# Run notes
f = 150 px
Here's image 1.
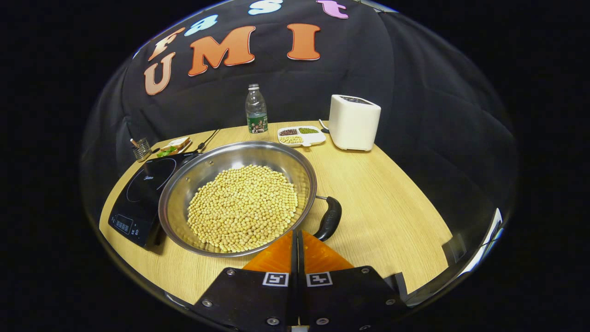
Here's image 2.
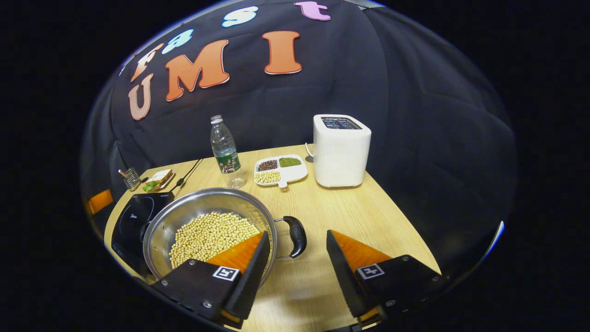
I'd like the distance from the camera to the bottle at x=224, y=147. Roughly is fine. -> The bottle at x=224, y=147 sits about 32 cm away.
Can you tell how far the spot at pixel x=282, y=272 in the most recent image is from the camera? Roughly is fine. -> I'd estimate 18 cm.
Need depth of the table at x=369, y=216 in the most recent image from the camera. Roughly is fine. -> 26 cm or so.
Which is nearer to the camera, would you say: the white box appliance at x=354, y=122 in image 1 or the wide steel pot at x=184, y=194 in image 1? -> The wide steel pot is in front.
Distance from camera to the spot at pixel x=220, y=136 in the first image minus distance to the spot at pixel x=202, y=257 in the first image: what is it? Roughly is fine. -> Just about 39 cm.
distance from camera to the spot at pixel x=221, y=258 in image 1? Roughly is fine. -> Around 16 cm.
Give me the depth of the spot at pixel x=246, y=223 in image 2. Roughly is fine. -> The depth is 27 cm.
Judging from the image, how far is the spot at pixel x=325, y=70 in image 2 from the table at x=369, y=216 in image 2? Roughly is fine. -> Close to 65 cm.
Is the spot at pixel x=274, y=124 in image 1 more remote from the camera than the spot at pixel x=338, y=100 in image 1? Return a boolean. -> True
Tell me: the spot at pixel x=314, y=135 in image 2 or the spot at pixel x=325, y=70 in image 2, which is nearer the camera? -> The nearer one is the spot at pixel x=314, y=135 in image 2.
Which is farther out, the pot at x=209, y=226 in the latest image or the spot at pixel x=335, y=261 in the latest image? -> The more distant is the pot at x=209, y=226 in the latest image.
